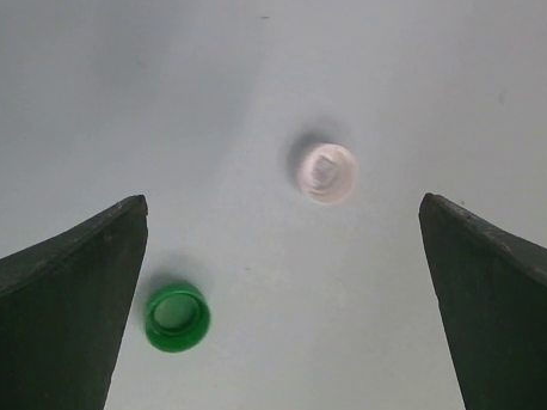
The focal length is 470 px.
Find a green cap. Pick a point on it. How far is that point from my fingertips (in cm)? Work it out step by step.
Where the fingertips would meet: pixel (282, 209), depth ≈ 14.9 cm
Green cap: pixel (177, 308), depth ≈ 22.1 cm
Forward = object depth - fingertip depth = 22.1 - 14.9 = 7.2 cm
Right of the fingertips ≈ -5.1 cm
Down from the fingertips ≈ 5.6 cm
Distance = √(forward² + right² + down²) = √(7.2² + (-5.1)² + 5.6²) = 10.5 cm
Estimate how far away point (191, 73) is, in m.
0.211
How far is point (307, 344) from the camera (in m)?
0.251
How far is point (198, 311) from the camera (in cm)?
22.4
